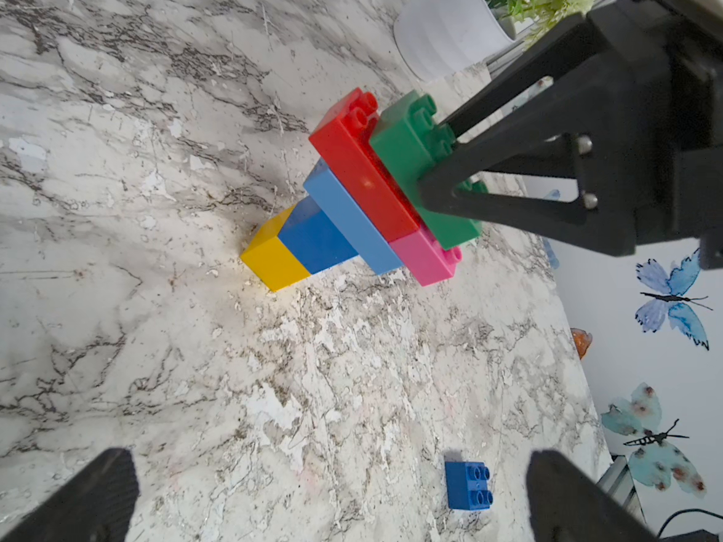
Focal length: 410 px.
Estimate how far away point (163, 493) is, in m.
0.190
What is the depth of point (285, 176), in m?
0.311
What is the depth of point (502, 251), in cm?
56.3
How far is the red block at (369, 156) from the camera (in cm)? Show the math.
Real size ≈ 6.0 cm
Edges: (333, 106), (420, 226)
Size in the image = √((420 − 333)² + (226 − 106)²) = 148 px
Depth = focal length × real size ÷ size in the image = 410 × 6.0 ÷ 148 = 16.6 cm
